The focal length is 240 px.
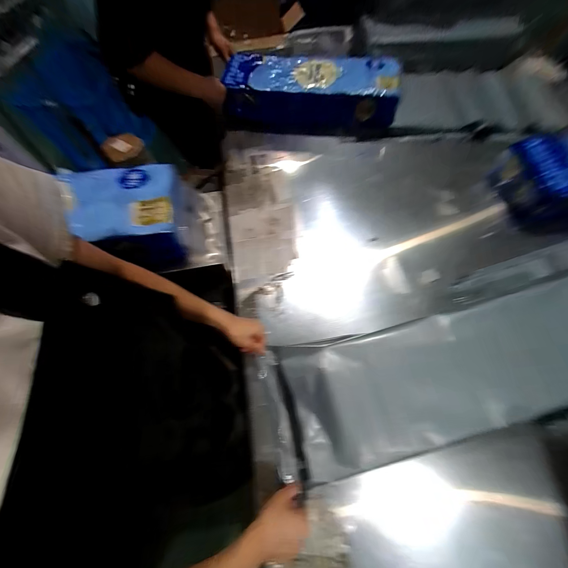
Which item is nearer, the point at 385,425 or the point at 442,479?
the point at 385,425

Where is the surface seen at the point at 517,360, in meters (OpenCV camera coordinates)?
(0.432, 0.141, 0.447)

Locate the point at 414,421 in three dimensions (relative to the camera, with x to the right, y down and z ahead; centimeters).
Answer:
(23.0, 24.1, 42.5)

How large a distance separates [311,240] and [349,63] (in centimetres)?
63.4

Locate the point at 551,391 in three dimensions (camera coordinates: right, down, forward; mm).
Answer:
(469, 189, 425)

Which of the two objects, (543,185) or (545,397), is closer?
(545,397)

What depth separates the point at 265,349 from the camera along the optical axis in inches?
21.55

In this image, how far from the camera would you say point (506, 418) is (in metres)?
0.409

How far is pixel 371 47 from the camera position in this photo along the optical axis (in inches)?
34.11

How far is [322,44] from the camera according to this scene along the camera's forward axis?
1.173m

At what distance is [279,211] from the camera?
0.743 meters

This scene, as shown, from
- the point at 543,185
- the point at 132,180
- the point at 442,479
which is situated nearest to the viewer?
the point at 442,479

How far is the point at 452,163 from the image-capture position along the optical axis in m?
0.869

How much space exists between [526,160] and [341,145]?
0.528 meters

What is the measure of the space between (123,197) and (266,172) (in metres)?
0.439

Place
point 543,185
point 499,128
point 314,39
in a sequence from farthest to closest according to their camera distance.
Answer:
1. point 314,39
2. point 499,128
3. point 543,185

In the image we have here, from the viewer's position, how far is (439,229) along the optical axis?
2.467 feet

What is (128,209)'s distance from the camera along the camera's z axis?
52.2 centimetres

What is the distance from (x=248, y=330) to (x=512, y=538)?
0.591 m

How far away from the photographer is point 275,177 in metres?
0.775

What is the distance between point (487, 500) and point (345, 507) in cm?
25.6

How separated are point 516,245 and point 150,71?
1122 millimetres

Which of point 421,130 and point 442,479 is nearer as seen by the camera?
point 442,479
